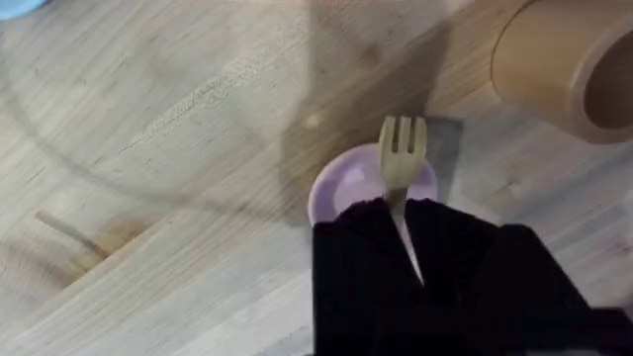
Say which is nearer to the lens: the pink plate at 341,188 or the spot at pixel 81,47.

the spot at pixel 81,47

